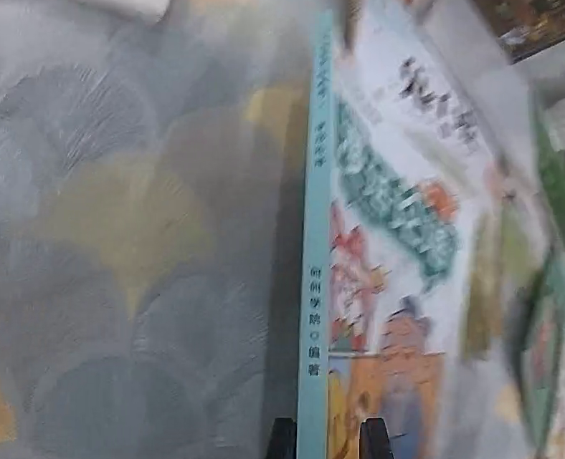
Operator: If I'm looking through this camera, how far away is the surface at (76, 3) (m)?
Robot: The distance between the lens and the surface at (76, 3) is 0.140 metres.
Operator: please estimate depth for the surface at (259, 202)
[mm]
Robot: The distance from the camera to the surface at (259, 202) is 178 millimetres.
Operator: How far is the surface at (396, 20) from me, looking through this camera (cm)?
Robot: Looking through the camera, the surface at (396, 20) is about 26.1 centimetres away.
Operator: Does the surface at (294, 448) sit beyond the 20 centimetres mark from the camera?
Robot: No
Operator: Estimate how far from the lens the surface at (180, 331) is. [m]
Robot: In this image, the depth of the surface at (180, 331) is roughly 0.143 metres.
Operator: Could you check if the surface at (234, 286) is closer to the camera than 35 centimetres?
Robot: Yes
